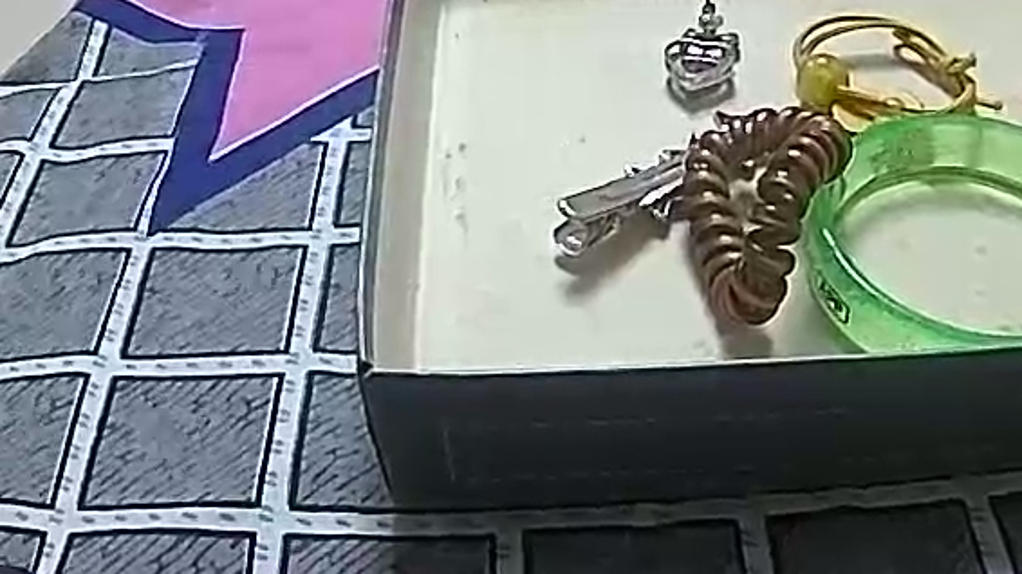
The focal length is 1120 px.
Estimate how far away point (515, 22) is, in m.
0.317
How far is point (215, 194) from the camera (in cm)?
26.6
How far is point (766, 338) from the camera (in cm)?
22.0
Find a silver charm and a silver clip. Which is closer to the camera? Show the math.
Silver charm: at (701, 60), depth ≈ 28.5 cm
Silver clip: at (591, 215), depth ≈ 23.7 cm
Compare the depths: 23.7 < 28.5
Closer: silver clip
